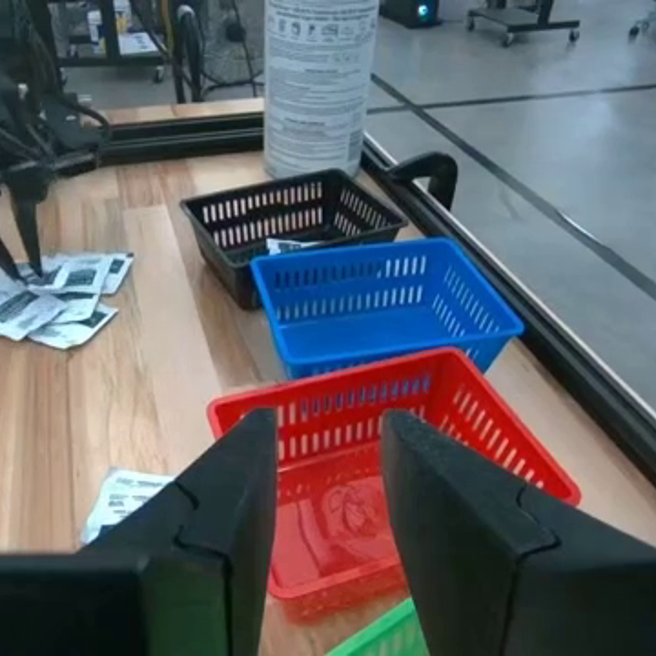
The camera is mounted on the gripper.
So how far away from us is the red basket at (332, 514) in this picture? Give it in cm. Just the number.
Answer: 32
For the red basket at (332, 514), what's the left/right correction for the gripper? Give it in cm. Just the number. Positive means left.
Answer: -2
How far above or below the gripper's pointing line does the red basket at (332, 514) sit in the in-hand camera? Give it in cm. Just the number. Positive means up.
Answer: -15
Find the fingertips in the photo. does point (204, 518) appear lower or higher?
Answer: lower
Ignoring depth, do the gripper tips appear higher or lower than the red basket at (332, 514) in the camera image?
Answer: higher
